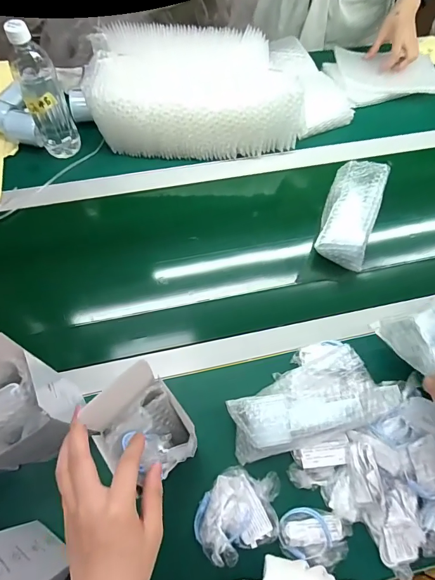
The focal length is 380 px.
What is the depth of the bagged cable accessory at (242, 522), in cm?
46.1
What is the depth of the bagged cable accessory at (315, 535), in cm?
46.3
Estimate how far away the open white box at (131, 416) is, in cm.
35.2
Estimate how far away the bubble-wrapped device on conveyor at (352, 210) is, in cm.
64.0
